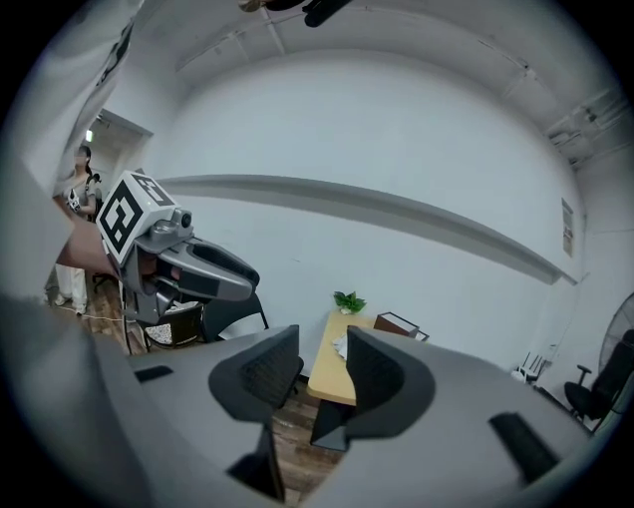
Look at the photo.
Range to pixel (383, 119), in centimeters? 75.1
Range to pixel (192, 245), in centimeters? 16.2
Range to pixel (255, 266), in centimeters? 114.1
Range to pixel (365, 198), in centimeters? 93.7
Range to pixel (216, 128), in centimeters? 106.8
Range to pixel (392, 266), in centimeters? 91.4
